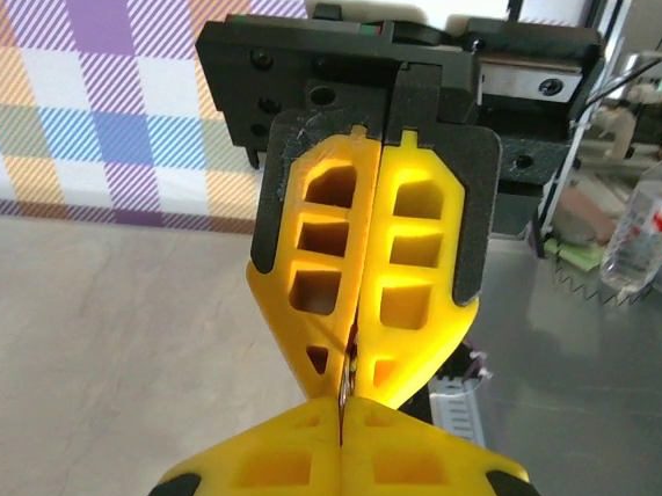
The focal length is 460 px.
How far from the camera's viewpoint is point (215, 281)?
643 millimetres

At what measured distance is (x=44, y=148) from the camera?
76.9 cm

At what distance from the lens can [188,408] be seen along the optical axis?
46.7 cm

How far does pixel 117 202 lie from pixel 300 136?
2.650 ft

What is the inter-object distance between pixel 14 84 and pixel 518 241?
0.854 metres

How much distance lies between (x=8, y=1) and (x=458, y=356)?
782 millimetres

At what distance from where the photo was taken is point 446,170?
10.0 cm

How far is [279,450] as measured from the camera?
7.1cm

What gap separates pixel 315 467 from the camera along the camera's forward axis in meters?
0.065

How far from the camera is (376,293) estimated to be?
9.7cm

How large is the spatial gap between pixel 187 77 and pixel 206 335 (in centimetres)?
38.8

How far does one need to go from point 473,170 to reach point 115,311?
580 millimetres

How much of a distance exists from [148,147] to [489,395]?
25.03 inches

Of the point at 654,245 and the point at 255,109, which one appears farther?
the point at 654,245

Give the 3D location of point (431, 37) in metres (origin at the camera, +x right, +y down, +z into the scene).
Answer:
(0.028, -0.058, 0.126)

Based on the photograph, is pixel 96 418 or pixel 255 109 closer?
pixel 255 109

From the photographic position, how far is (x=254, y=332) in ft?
1.853

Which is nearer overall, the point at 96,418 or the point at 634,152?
the point at 96,418

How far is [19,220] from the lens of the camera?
29.43 inches

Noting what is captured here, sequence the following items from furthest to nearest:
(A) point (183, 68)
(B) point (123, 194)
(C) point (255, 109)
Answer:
(B) point (123, 194) → (A) point (183, 68) → (C) point (255, 109)

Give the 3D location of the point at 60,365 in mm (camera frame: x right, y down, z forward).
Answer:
(-299, 131, 503)

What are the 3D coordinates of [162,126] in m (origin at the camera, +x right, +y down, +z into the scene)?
(-0.271, -0.195, 0.736)

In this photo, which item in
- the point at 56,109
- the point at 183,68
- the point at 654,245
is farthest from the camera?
the point at 56,109
